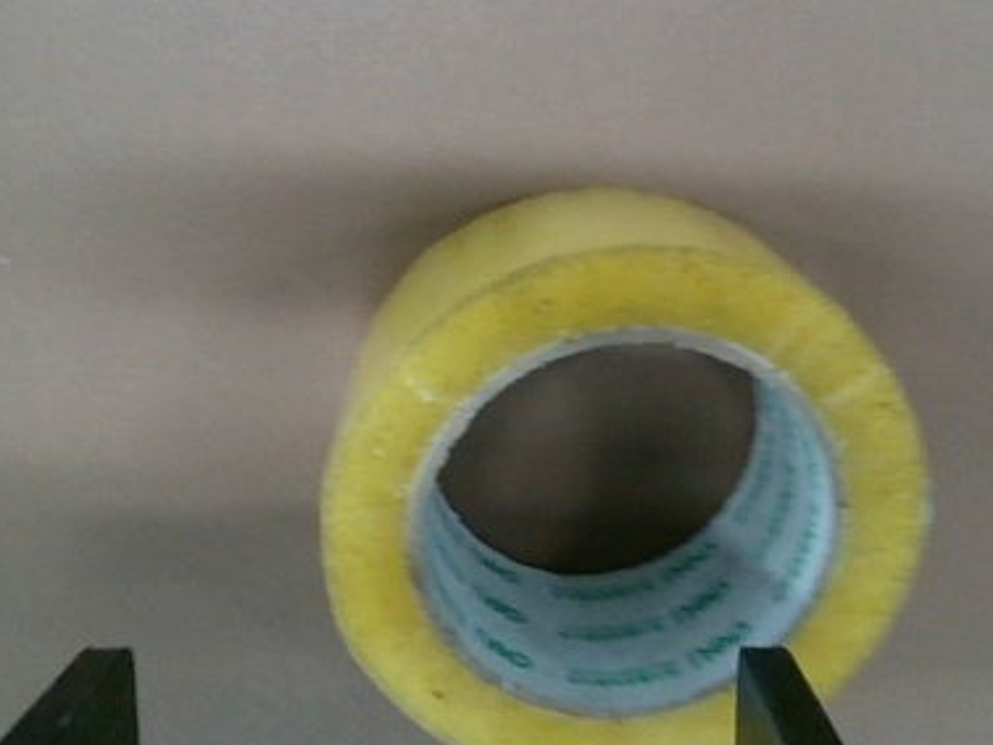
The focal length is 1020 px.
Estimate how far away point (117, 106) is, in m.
0.201
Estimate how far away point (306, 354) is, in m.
0.219
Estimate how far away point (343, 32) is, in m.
0.200
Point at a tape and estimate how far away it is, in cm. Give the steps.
Location: (575, 680)
Edges: (346, 412), (909, 578)
Size in pixels = sqrt((909 - 346)^2 + (578 - 412)^2) = 587 px
Physical size ≈ 10.9 cm
Depth = focal length * physical size / size in pixels = 1020 * 10.9 / 587 = 18.9 cm
